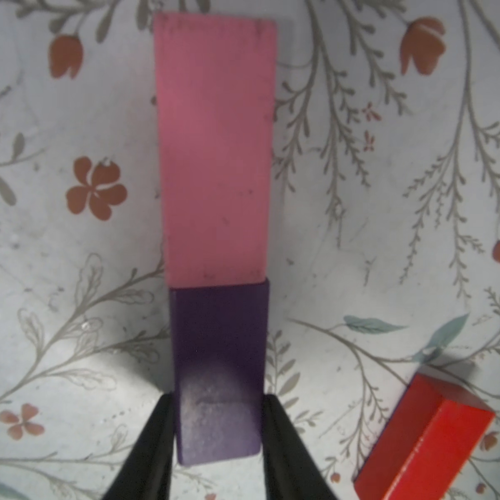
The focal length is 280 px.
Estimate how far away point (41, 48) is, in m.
0.069
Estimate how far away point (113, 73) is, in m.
0.073
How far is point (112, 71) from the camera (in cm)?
7.2
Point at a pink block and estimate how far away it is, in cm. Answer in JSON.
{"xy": [206, 200], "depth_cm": 7.0}
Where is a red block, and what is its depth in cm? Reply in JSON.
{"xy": [439, 421], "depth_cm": 10.8}
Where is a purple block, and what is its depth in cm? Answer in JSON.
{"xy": [217, 315], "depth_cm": 7.8}
